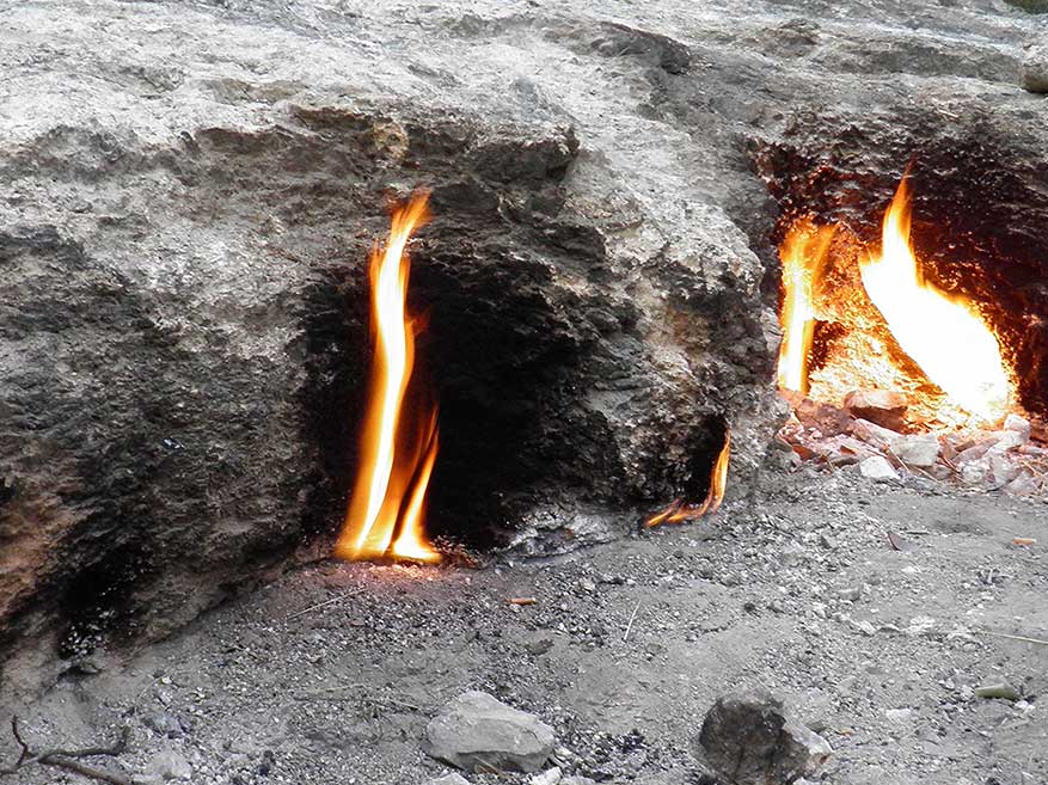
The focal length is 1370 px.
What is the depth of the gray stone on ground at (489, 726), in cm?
354.5
